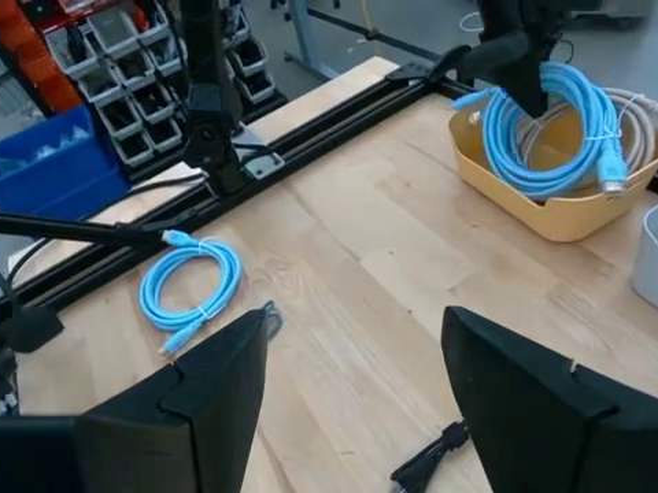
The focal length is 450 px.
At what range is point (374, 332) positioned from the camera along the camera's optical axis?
45.9 cm

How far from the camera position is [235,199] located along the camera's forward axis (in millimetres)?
644

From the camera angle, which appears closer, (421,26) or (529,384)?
(529,384)

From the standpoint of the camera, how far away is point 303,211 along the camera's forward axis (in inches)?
24.02

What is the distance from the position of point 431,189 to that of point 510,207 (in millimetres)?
107

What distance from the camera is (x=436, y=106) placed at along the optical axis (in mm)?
705

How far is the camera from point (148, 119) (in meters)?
2.074

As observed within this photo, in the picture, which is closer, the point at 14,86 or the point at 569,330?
the point at 569,330

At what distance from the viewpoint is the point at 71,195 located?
2016mm

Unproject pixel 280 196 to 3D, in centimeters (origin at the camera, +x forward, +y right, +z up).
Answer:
(64.2, -7.1, 7.2)

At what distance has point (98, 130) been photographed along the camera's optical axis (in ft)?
6.750

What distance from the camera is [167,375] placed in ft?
0.225

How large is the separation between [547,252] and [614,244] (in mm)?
65

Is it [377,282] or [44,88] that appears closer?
[377,282]

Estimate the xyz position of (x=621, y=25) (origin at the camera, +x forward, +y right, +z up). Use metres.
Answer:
(2.304, 1.481, 1.123)

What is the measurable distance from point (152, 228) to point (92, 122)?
1.784m

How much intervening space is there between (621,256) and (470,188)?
181mm
